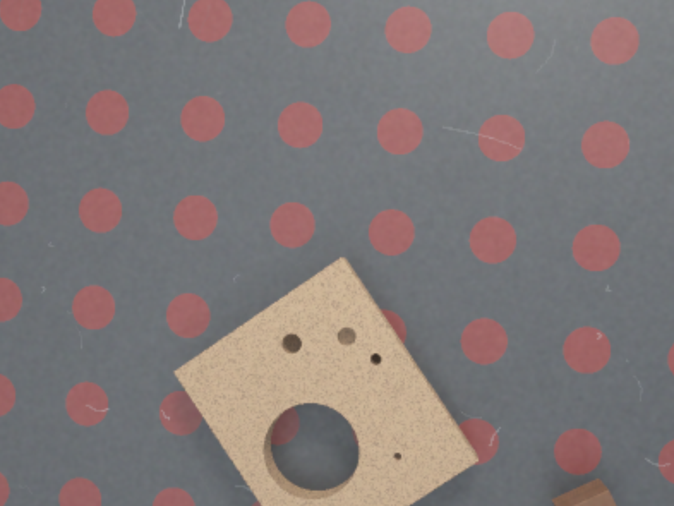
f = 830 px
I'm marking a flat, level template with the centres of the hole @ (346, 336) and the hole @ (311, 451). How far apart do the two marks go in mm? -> 68 mm.
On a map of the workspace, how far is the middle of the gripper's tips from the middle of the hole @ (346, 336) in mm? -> 45 mm.
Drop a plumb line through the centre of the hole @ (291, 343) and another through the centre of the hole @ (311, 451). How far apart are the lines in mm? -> 62 mm.
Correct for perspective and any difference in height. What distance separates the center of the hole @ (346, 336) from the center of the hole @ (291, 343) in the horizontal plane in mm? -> 31 mm.
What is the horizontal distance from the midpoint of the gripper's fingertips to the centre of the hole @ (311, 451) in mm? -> 66 mm.
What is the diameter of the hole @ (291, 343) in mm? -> 11 mm.
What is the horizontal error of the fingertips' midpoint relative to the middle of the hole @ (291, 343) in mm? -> 70 mm.
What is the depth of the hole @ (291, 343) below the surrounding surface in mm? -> 10 mm.
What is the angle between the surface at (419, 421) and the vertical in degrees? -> 90°.
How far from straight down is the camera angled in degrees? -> 8°.
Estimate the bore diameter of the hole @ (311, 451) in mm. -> 55 mm.
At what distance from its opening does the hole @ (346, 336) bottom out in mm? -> 5 mm.
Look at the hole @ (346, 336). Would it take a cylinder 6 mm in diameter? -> Yes.
